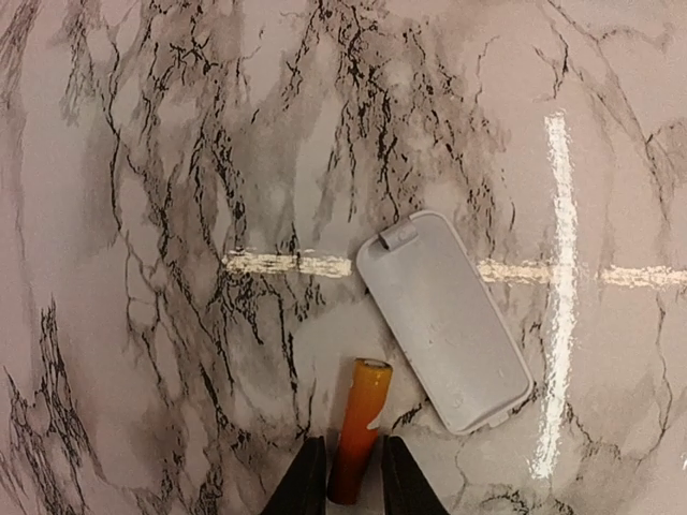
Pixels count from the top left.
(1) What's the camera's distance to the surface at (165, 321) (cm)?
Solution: 10.3
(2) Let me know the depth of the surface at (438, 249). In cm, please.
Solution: 9.4
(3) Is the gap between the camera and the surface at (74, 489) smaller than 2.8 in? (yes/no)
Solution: no
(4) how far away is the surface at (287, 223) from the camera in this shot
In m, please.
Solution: 0.100
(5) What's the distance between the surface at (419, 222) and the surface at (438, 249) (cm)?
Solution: 0.9
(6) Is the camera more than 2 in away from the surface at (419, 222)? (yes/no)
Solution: yes
